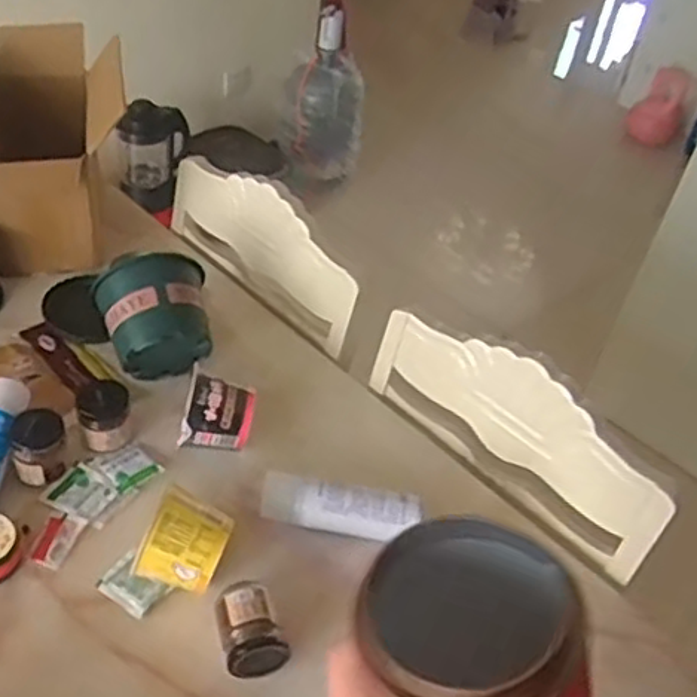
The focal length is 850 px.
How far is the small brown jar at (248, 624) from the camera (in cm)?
79.4
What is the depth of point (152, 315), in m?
0.99
